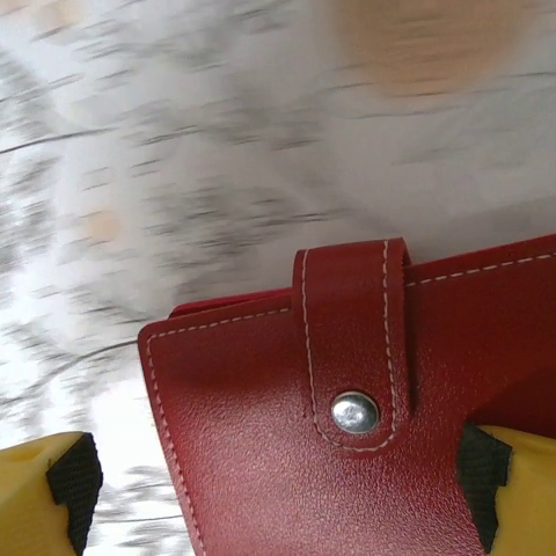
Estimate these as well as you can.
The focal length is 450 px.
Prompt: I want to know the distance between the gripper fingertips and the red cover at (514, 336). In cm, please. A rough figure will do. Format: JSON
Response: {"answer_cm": 5}

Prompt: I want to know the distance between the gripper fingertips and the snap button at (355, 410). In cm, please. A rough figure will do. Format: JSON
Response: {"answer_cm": 2}

